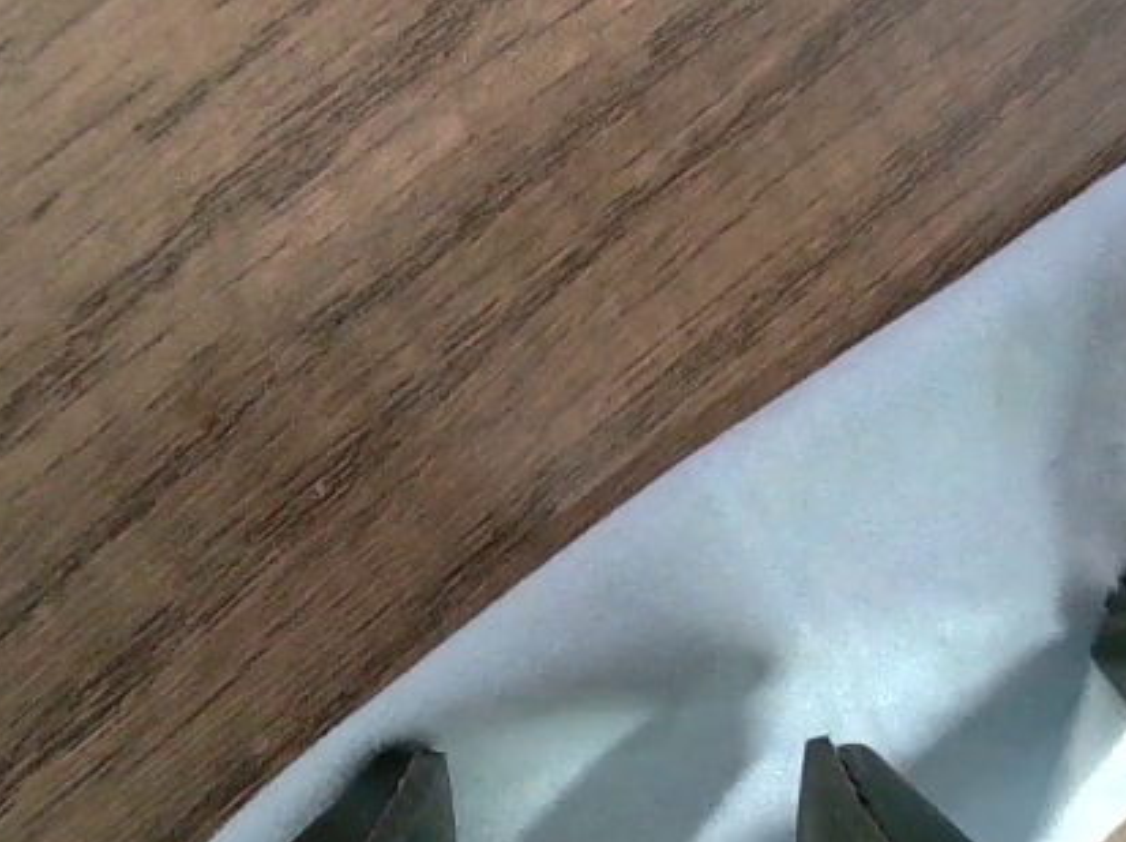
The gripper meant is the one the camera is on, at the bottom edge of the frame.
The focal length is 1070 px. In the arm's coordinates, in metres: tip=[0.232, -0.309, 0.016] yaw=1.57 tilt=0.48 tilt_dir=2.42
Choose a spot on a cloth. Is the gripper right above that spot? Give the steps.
Cloth: pixel (879, 568)
Going straight down, the gripper lands at: (608, 784)
Error right in the picture ≈ 0.028 m
Error up in the picture ≈ 0.018 m
Picture right, in the arm's axes = (cos(yaw), sin(yaw)) = (cos(1.57), sin(1.57)) = (0.001, 1.000)
Picture up, in the arm's axes = (-sin(yaw), cos(yaw)) = (-1.000, 0.001)
Move = error right × picture right + error up × picture up = 0.028 × (0.001, 1.000) + 0.018 × (-1.000, 0.001) = (-0.018, 0.028) m
Goal = tip + move = (0.232, -0.309) + (-0.018, 0.028) = (0.214, -0.281) m
Length of the move = √((-0.018)² + 0.028²) = 0.033 m
Lined up (within 0.02 m)? 0.033 ≥ 0.02, so no
